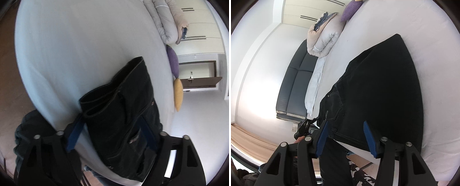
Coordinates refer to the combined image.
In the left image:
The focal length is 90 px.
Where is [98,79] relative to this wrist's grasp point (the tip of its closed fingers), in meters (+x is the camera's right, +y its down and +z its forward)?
(-0.025, -0.060, 0.031)

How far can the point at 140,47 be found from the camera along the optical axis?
0.310 m

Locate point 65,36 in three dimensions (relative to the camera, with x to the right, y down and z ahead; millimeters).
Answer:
(-78, -94, 109)

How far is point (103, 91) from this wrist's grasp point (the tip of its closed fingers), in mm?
47

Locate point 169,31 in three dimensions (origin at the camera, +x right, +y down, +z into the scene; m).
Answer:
(0.594, -0.634, 0.593)

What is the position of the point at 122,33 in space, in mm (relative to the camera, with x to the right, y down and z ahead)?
(29, -182, 224)

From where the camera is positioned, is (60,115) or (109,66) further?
(109,66)

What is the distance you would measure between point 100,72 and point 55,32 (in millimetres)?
115

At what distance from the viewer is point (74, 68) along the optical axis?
12.5 centimetres

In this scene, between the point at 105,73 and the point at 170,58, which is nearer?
the point at 105,73

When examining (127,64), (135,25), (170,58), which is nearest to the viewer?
(127,64)

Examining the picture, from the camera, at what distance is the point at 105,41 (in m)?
0.174

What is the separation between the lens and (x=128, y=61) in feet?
0.770

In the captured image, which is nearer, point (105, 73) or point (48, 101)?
point (48, 101)

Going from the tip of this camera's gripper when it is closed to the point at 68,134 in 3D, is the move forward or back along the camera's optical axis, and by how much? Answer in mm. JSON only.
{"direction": "back", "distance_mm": 59}

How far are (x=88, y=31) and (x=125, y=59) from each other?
125mm

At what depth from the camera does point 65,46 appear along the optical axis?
11.1 cm

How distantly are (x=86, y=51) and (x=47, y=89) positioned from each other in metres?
0.094

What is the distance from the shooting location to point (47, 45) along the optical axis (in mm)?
88

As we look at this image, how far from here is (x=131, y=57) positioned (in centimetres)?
24.9

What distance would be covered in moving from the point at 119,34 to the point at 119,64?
101 millimetres

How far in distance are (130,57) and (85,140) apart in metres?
0.239

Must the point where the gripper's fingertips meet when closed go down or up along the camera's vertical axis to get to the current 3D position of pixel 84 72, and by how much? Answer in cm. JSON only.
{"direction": "up", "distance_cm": 6.9}

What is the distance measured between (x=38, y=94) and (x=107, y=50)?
15.9 cm

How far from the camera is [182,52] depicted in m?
1.873

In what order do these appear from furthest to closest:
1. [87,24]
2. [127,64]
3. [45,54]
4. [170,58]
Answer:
[170,58], [127,64], [87,24], [45,54]

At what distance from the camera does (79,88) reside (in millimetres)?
132
